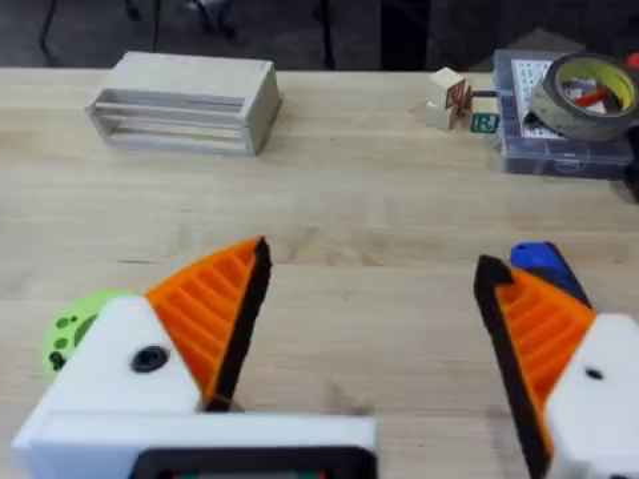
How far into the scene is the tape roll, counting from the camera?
48.7cm.
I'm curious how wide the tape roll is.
9.9cm.
